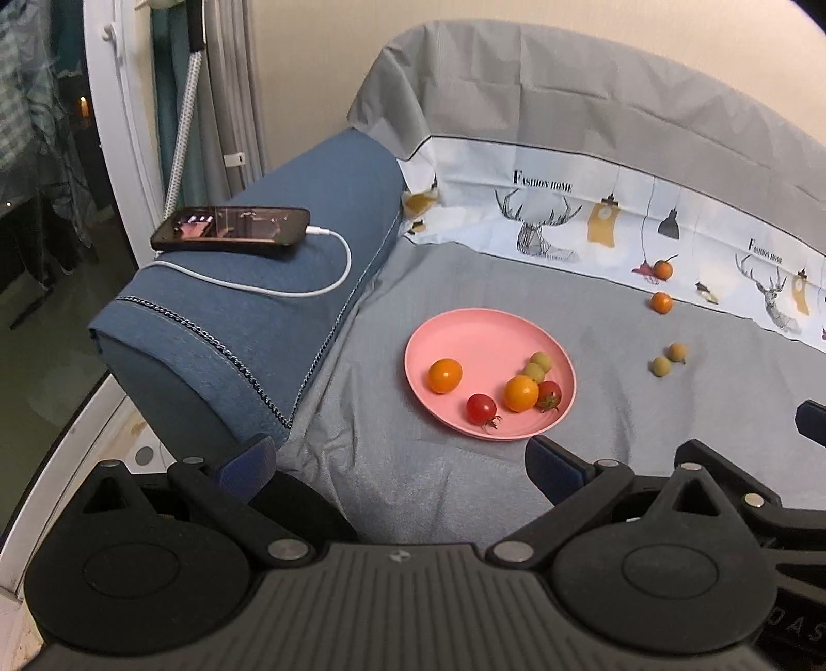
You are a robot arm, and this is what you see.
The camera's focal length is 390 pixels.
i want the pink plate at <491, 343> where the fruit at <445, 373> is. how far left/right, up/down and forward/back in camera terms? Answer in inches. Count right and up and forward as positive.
[-2.6, -1.3, -2.7]
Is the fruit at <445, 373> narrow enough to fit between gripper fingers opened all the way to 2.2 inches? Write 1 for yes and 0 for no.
1
